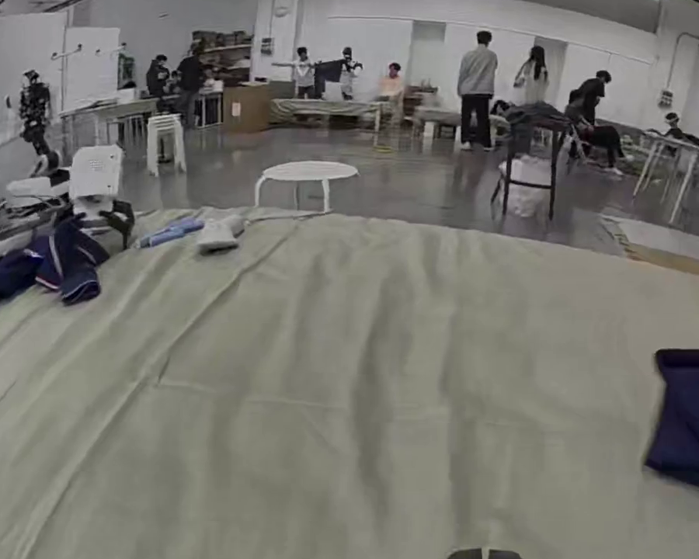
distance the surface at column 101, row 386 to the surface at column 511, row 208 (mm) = 2847
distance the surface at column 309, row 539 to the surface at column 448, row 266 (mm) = 481
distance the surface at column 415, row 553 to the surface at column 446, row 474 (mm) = 71
